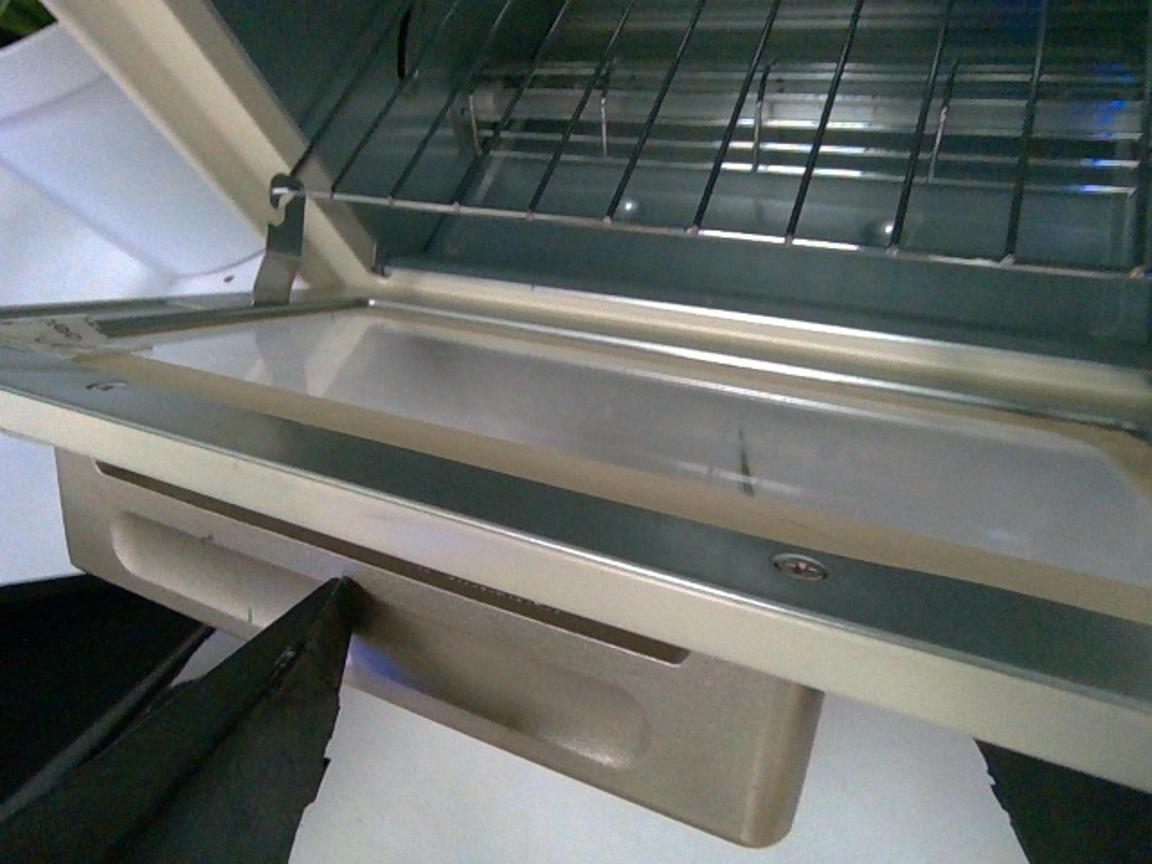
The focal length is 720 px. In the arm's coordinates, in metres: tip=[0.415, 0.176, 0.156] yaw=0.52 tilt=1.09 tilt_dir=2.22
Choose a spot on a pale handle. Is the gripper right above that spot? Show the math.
Pale handle: at (450, 647)
Going straight down, the gripper lands at: (632, 600)
Offset right in the picture: about -0.024 m
Offset up in the picture: about -0.007 m
Picture right, in the arm's axes = (cos(yaw), sin(yaw)) = (cos(0.52), sin(0.52)) = (0.868, 0.497)
Picture up, in the arm's axes = (-sin(yaw), cos(yaw)) = (-0.497, 0.868)
Move = offset right * picture right + offset up * picture up = -0.024 * (0.868, 0.497) + (-0.007) * (-0.497, 0.868) = (-0.017, -0.018) m
Goal = tip + move = (0.415, 0.176) + (-0.017, -0.018) = (0.398, 0.158) m
Distance to move = sqrt((-0.017)^2 + (-0.018)^2) = 0.025 m
Lined up (within 0.02 m)? 0.025 >= 0.02, so no
